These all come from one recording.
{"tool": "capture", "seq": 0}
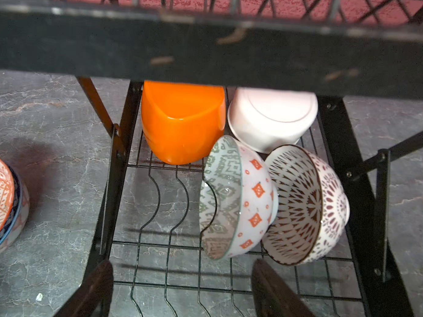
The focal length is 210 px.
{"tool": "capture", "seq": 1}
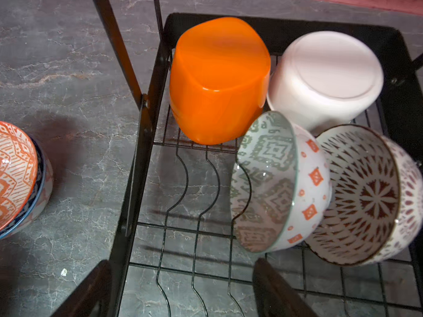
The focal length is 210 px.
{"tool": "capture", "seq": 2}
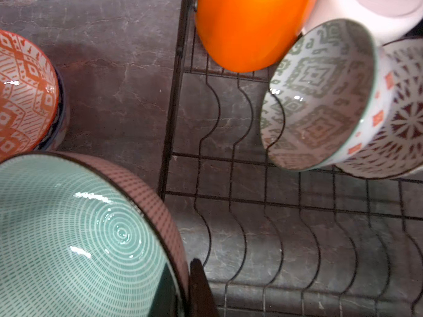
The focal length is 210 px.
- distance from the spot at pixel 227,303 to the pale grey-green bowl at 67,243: 167 millimetres
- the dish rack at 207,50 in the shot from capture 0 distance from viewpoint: 49 millimetres
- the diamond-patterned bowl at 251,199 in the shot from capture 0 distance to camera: 169 millimetres
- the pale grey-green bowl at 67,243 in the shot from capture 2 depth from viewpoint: 117 millimetres
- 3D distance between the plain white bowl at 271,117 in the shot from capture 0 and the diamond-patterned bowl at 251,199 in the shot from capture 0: 123 millimetres
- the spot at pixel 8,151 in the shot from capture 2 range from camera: 168 millimetres
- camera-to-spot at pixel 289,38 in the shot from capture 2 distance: 223 millimetres
